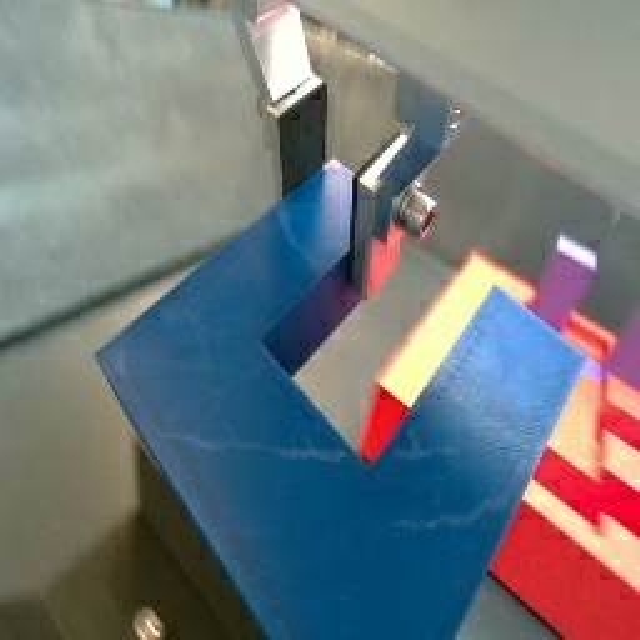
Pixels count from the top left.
Prompt: I'd like the distance from the camera to the spot at pixel (563, 178). Use cm. Round it. Digits only.
Response: 43

Prompt: I'd like the distance from the camera to the spot at pixel (158, 143). Use cm. Round it. Digits only.
Response: 39

Prompt: I'd like the distance from the camera to the spot at pixel (23, 126). Use cm. Round it. Digits only.
Response: 30

Prompt: I'd like the distance from the camera to the spot at pixel (18, 418). Use cm. Round it. Digits only.
Response: 24

